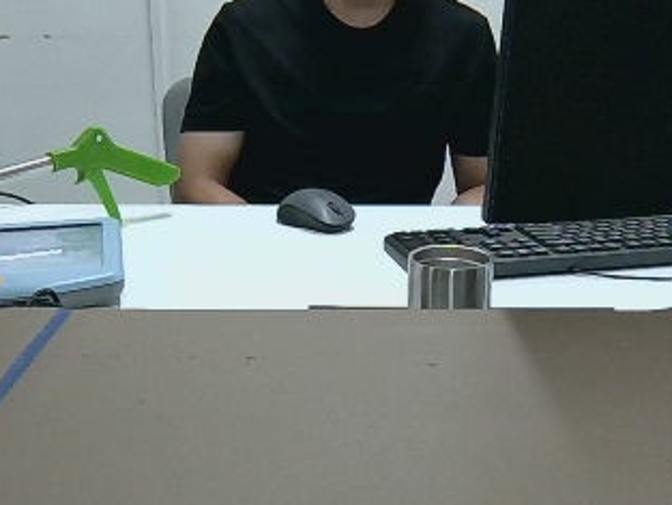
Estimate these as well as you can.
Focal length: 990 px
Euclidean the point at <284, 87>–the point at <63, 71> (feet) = 4
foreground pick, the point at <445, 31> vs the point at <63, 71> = point at <445, 31>
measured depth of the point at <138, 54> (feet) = 8
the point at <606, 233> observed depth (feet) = 4
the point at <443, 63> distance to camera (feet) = 5
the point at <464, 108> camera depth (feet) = 5
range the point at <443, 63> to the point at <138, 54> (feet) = 4
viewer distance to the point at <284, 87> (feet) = 5
